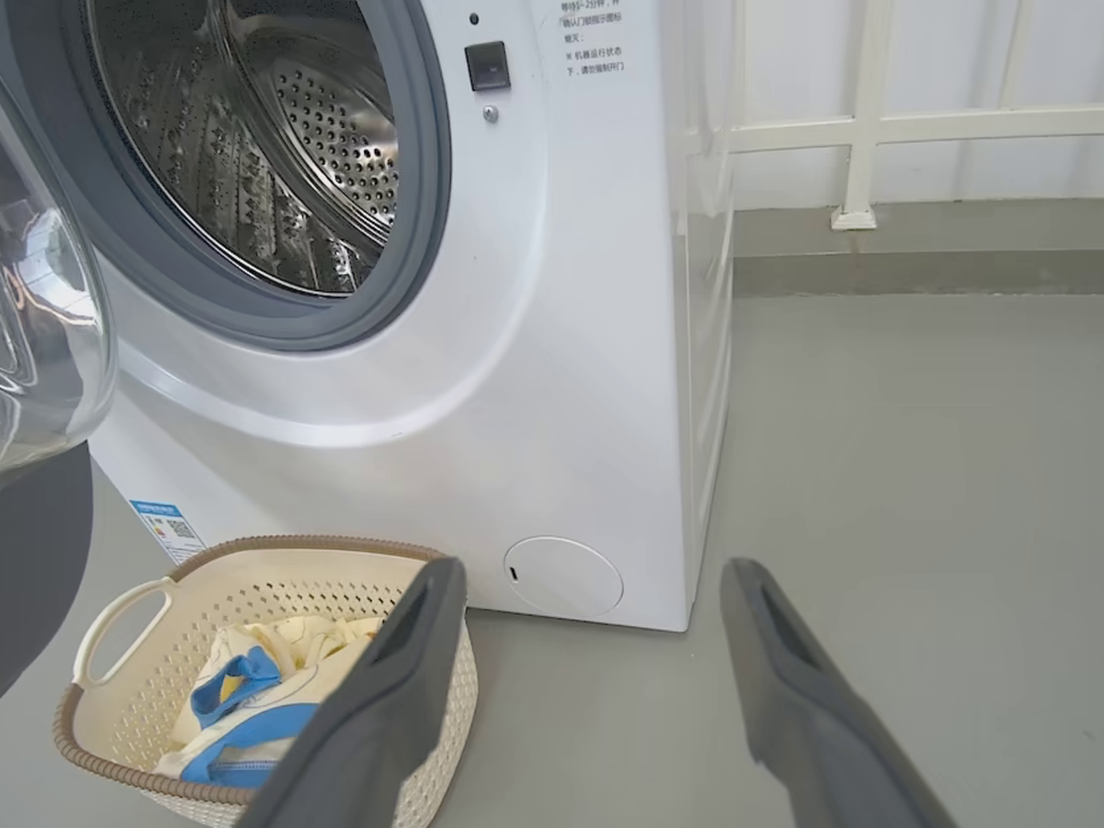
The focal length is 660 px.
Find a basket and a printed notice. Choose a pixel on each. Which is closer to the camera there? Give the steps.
Basket: pixel (271, 576), depth ~ 58.2 cm
Printed notice: pixel (581, 33), depth ~ 29.9 cm
Comparison: 29.9 < 58.2
Closer: printed notice
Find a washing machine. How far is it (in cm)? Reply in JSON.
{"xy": [417, 244], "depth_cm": 40.6}
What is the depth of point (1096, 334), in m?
0.881
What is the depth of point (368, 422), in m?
0.517
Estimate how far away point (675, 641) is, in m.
0.576
